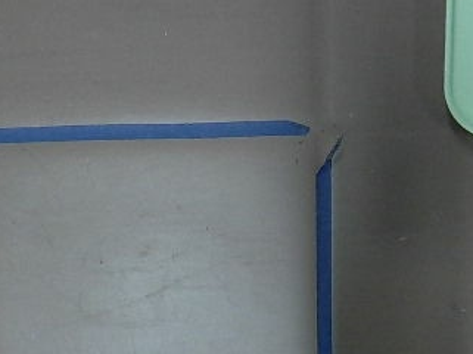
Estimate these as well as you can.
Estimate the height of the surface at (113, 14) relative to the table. 0.000 metres
